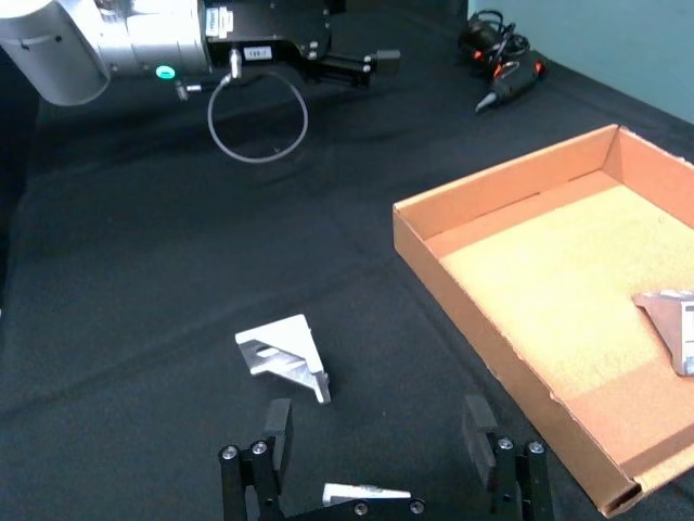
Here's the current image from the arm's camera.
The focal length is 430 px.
From this vantage point, how far off is pixel (x=270, y=301)? Answer in cm. -> 29.5cm
Compute the depth of pixel (x=286, y=150) in camera coordinates. Answer in cm. -> 41.9cm
Estimate the distance from the camera to pixel (x=361, y=96). Answer in cm. -> 48.9cm
When you look at this picture and think about how far things are from the camera, which would you say is nearer, pixel (x=605, y=473) or pixel (x=392, y=90)? -> pixel (x=605, y=473)
Depth check: which is nearer the camera, pixel (x=18, y=194) or pixel (x=107, y=26)? -> pixel (x=107, y=26)
